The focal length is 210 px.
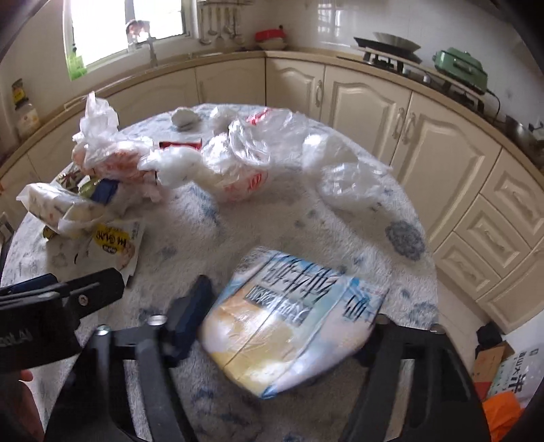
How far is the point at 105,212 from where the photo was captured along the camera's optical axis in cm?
14.1

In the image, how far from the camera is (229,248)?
14.0 centimetres

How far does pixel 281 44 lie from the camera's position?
1.18m

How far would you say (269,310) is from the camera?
0.08 metres

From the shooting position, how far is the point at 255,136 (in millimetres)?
140

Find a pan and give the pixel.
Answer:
[391,48]

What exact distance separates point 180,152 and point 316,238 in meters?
0.11

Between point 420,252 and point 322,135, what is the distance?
12.2 cm

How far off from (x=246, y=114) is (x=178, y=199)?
20.7 centimetres

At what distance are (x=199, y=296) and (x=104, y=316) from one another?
85mm

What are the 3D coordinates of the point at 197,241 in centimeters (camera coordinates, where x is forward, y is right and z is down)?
(14.3, -5.0, 1.3)

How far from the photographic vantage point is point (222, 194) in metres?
0.15

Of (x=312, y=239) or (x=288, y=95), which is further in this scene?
(x=288, y=95)

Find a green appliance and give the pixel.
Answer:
[462,68]

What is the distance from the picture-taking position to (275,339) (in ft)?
0.23

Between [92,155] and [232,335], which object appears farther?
[92,155]

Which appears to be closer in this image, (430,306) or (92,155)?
(430,306)

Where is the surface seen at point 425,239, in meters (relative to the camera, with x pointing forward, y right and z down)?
(0.139, 0.133, 0.014)

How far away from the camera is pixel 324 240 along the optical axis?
14.3cm
